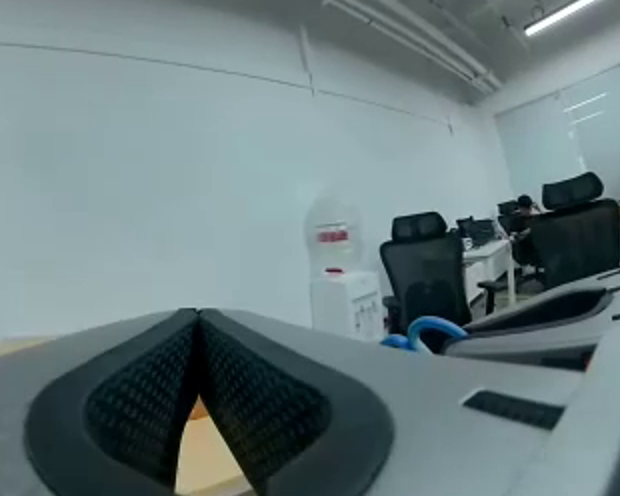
**Question:** Distance of point x=433, y=9 from the lens in m?
**Answer:** 2.762 m.

**Question:** point x=465, y=113 further than 2.6 m from cam
True or false?
**Answer:** True.

**Question:** how far away is point x=67, y=187 from the camera in this shot
Answer in m.
**Answer:** 0.952 m.

**Question:** How far back from the lens is point x=81, y=83 in m?
**Answer:** 0.949 m.

